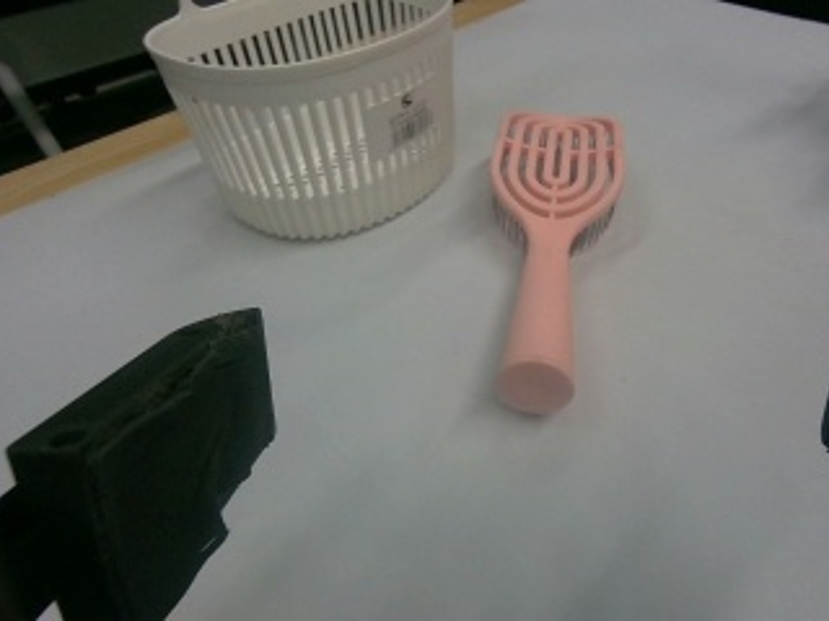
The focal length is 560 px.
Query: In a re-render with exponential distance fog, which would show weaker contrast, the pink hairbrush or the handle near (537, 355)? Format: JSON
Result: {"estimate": "the pink hairbrush"}
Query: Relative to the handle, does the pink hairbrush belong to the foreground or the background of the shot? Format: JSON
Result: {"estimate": "the background"}
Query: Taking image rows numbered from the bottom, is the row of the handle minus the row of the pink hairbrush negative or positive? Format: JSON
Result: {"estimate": "negative"}
